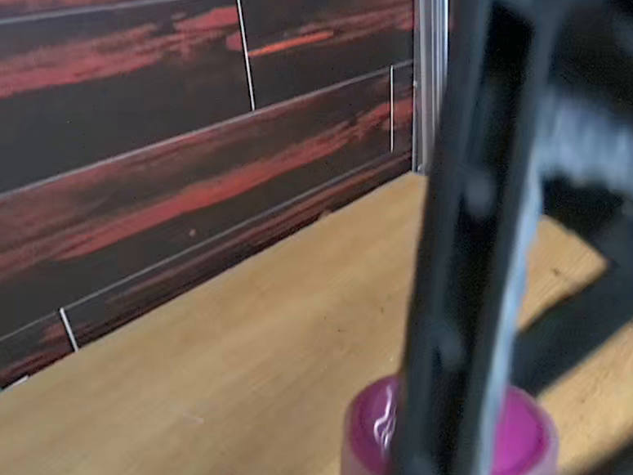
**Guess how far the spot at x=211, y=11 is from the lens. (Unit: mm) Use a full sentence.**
In this image, the depth of the spot at x=211, y=11 is roughly 538 mm.

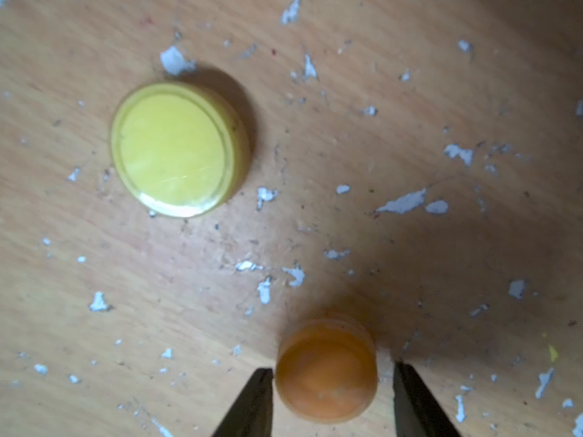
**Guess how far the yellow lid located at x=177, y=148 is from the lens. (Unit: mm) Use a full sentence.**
In this image, the depth of the yellow lid located at x=177, y=148 is roughly 82 mm.

